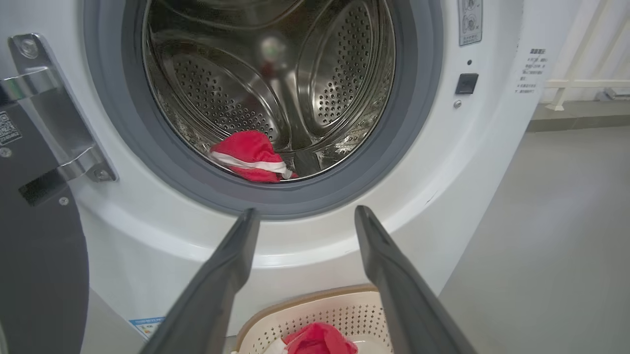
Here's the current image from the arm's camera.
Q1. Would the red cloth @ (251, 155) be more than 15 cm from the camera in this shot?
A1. Yes

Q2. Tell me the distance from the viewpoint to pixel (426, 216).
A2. About 35.7 cm

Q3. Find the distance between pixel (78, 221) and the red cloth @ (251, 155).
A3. About 20.8 cm

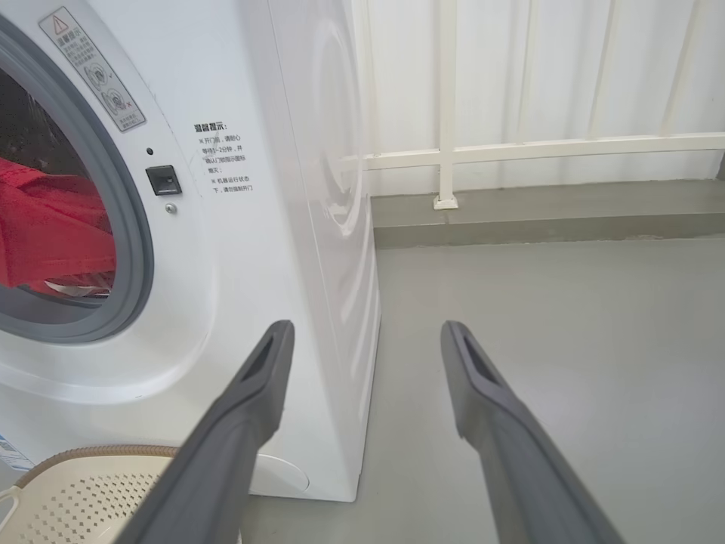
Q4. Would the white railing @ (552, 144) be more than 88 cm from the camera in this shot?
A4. Yes

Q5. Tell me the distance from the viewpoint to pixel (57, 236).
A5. About 36.9 cm

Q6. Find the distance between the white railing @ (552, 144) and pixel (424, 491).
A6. About 106.6 cm

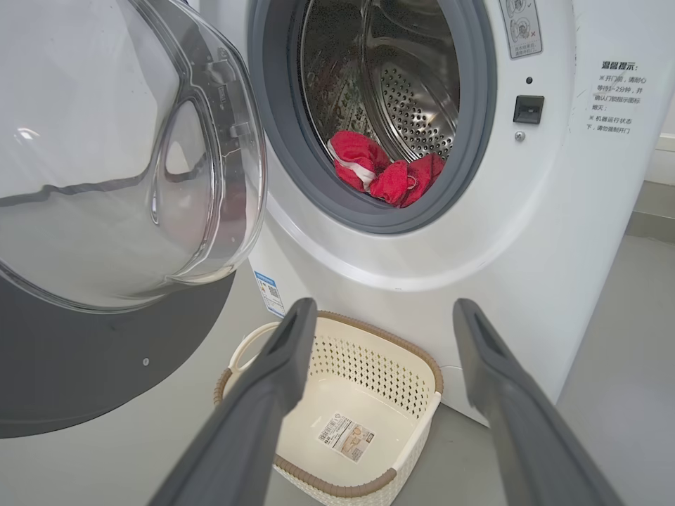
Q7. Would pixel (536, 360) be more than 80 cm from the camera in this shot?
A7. No

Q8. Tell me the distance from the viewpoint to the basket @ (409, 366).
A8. About 52.4 cm

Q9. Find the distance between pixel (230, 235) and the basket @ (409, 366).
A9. About 33.6 cm

